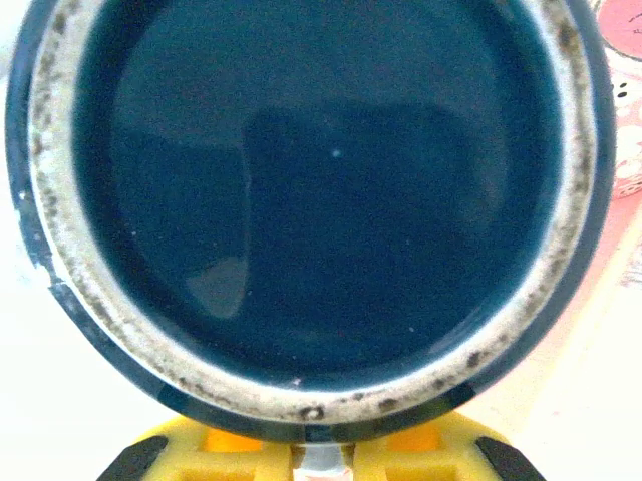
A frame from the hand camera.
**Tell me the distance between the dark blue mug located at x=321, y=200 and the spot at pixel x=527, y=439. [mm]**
255 mm

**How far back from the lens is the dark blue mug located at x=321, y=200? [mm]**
58 mm

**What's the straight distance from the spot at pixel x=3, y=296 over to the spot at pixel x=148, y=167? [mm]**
441 mm

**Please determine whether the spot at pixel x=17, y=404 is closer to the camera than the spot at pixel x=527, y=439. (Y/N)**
N

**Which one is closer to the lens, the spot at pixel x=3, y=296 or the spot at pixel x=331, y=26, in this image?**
the spot at pixel x=331, y=26

